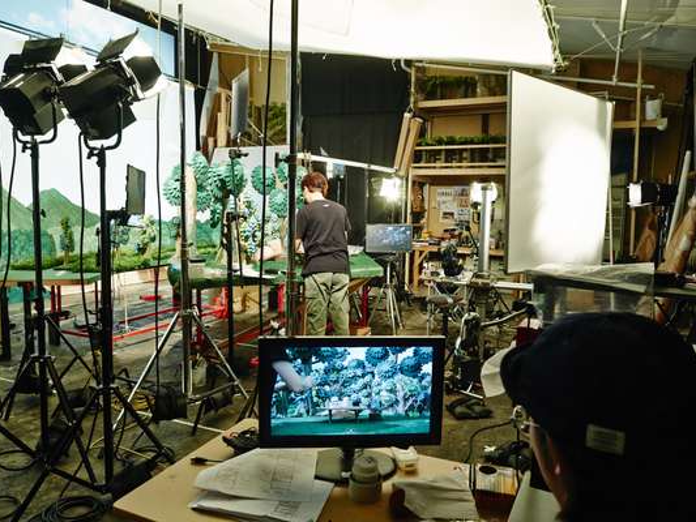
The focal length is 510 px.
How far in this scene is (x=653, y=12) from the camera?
4811 millimetres

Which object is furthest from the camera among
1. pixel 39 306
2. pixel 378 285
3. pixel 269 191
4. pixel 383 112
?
pixel 383 112

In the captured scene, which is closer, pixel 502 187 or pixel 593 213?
pixel 593 213

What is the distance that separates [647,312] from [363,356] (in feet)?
2.99

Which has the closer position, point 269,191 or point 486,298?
point 486,298

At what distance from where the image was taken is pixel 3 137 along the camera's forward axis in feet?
20.1

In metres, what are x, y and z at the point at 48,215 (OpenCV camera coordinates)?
(-4.06, -0.61, 6.80)

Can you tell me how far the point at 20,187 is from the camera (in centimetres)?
648

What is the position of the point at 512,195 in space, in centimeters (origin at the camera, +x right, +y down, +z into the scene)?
(68, -27, 211)

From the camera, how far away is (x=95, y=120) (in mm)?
2076

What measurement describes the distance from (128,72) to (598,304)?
1921 mm

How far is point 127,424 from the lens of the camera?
10.8ft

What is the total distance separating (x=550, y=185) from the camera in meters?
2.29

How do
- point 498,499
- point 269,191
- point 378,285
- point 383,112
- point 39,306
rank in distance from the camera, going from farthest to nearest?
1. point 383,112
2. point 378,285
3. point 269,191
4. point 39,306
5. point 498,499

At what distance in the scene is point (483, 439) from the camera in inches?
127

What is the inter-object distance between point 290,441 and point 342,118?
874 centimetres

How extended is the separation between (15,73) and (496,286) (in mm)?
3281

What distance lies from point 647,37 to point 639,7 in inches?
55.0

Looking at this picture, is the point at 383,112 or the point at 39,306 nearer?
the point at 39,306

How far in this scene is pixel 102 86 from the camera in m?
1.97

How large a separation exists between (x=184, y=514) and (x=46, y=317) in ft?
5.99

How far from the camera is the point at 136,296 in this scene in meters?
7.79

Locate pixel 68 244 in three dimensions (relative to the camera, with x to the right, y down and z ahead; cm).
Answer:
(-292, -17, 523)
